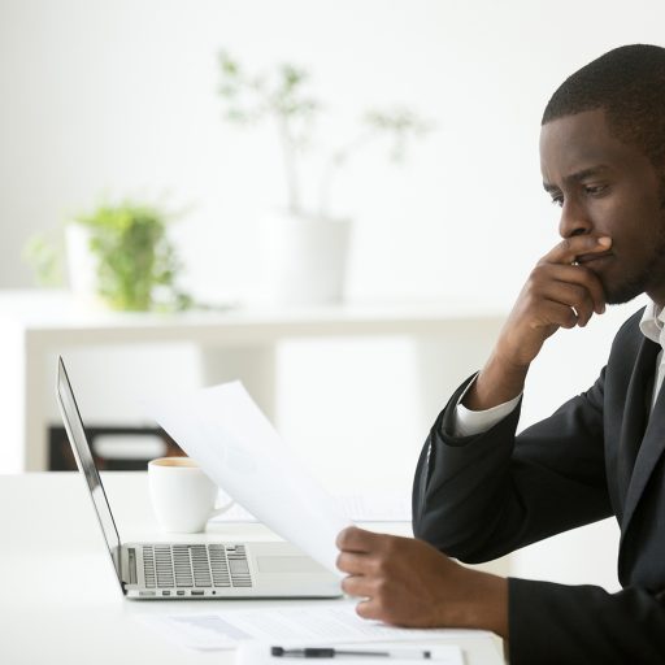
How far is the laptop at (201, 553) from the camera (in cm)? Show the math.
Opposite edges: (57, 367), (342, 595)
Physical size across the line of sight ≈ 37.0 cm
Size in pixels = √((342 - 57)² + (595 - 367)²) = 365 px
Focal length ≈ 3390 px
Depth = focal length × physical size / size in pixels = 3390 × 37.0 / 365 = 343.6 cm
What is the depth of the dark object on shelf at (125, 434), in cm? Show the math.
Opposite edges: (47, 452), (183, 453)
Physical size across the line of sight ≈ 23.7 cm
Size in pixels = √((183 - 47)² + (453 - 452)²) = 136 px
Depth = focal length × physical size / size in pixels = 3390 × 23.7 / 136 = 590.8 cm
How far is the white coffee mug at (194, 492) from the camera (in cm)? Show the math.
Opposite edges: (149, 500), (232, 500)
Physical size across the line of sight ≈ 8.8 cm
Size in pixels = 232 - 149 = 83 px
Depth = focal length × physical size / size in pixels = 3390 × 8.8 / 83 = 359.4 cm
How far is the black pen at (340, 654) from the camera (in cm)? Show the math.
Opposite edges: (269, 652), (431, 653)
Physical size across the line of sight ≈ 15.2 cm
Size in pixels = √((431 - 269)² + (653 - 652)²) = 162 px
Depth = focal length × physical size / size in pixels = 3390 × 15.2 / 162 = 318.1 cm
